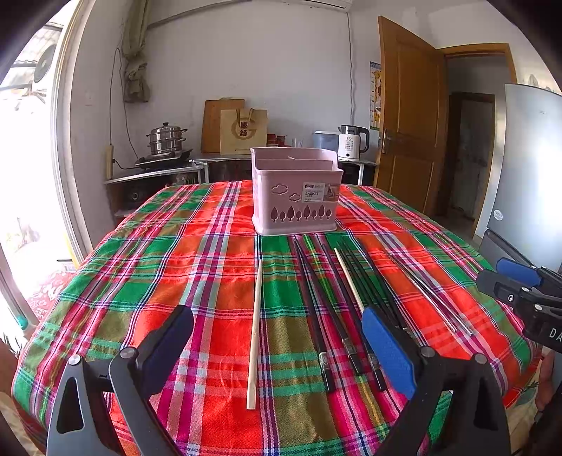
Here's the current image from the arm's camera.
Operator: Work out which of the kettle seen at (x=351, y=142) and the pink plastic utensil basket seen at (x=295, y=196) is closer to the camera.
Robot: pink plastic utensil basket
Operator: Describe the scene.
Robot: A table covered with a red, green and white plaid cloth holds a pink plastic basket and several loose chopsticks, some dark and some pale. Black gripper parts with blue pads reach in from the edges of the view. Behind the table are a counter with a pot, bags and a kettle, an open door, and a grey appliance on the right.
Operator: From the camera's point of view, is the paper bag seen at (x=244, y=132) or the spot at (x=207, y=256) farther away?
Robot: paper bag seen at (x=244, y=132)
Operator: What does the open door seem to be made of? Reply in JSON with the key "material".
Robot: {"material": "wood"}
Operator: distance from camera to the spot at (x=376, y=279), in mm? A rough figure will do.
Robot: 261
